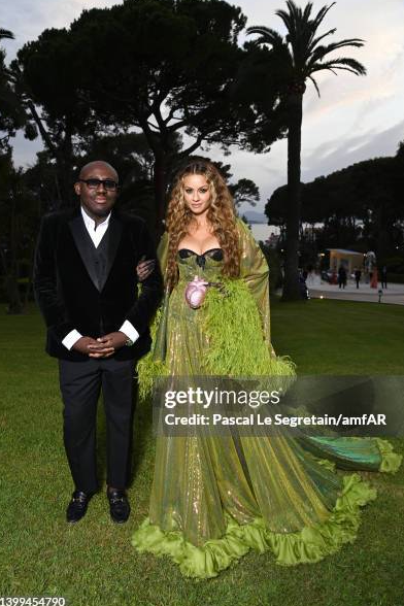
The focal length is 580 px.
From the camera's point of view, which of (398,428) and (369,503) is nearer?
(369,503)

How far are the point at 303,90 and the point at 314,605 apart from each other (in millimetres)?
23994

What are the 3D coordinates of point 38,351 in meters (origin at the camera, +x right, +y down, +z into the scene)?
(-3.38, 1.01, 12.07)

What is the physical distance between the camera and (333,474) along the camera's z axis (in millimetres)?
4209

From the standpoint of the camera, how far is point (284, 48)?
23.6 metres

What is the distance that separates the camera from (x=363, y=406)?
23.3ft

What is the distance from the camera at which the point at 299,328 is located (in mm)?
15718

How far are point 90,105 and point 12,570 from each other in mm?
28320

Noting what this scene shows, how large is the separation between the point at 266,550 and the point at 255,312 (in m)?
1.41

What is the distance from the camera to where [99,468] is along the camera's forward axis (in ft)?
16.4

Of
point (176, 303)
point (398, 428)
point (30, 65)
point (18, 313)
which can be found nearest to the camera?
point (176, 303)

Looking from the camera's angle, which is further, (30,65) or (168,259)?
(30,65)

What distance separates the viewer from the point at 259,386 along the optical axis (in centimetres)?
358

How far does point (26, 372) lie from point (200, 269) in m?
6.91

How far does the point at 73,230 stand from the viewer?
11.9ft

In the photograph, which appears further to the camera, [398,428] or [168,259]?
[398,428]

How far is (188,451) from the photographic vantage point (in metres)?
3.48

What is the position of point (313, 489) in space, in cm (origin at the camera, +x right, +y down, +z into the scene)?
(72, 119, 374)

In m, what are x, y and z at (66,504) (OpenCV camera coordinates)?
(-0.98, 1.46, 4.22)

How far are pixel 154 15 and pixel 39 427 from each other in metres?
22.6

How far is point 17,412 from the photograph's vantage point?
695 cm

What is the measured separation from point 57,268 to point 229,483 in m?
1.72

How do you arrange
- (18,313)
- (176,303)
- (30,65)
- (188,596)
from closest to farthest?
1. (188,596)
2. (176,303)
3. (18,313)
4. (30,65)
